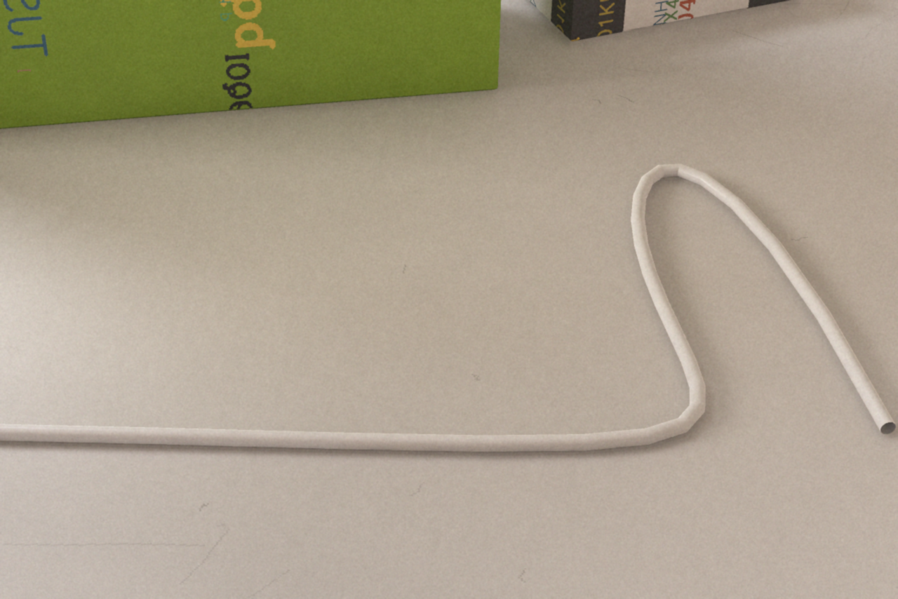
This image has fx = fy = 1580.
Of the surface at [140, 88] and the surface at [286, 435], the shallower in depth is the surface at [286, 435].
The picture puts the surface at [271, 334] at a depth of 34.4 centimetres.
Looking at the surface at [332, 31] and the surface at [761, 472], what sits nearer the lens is the surface at [761, 472].
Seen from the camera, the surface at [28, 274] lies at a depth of 36.1 centimetres.
